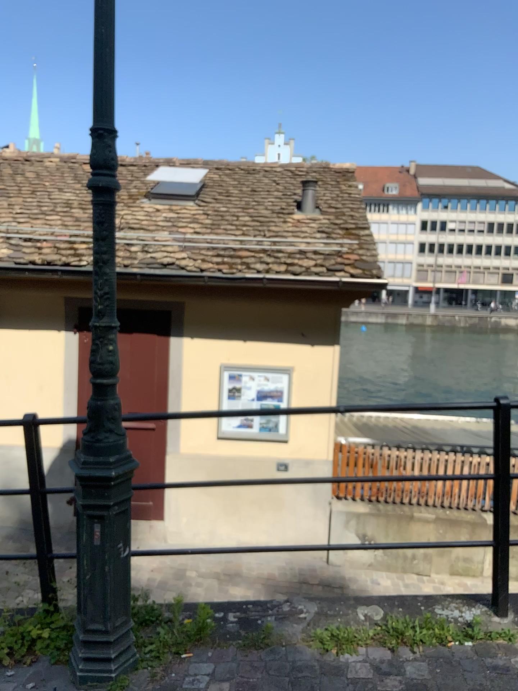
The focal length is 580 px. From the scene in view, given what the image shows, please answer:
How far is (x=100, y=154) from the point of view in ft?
6.65

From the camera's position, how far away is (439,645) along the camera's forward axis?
2.38m

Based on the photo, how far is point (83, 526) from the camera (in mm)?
2168

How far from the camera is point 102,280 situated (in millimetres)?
2092

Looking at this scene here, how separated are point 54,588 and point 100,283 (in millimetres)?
1482

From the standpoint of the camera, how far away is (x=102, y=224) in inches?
79.4

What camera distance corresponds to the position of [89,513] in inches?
85.0

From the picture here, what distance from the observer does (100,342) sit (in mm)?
2109

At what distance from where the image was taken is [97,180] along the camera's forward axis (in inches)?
77.3

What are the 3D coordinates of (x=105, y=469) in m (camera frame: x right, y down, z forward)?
(-0.57, 0.47, 2.16)

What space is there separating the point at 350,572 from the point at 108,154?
2.22 metres

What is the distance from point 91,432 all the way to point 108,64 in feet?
4.12

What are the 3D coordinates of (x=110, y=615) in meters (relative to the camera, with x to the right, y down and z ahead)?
(-0.57, 1.04, 2.24)

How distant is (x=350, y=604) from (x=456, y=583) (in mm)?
529

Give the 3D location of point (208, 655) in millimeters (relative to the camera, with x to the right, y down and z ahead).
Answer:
(-213, 1272, 2377)

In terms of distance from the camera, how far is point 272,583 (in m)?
2.84

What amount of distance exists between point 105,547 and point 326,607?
1075 mm
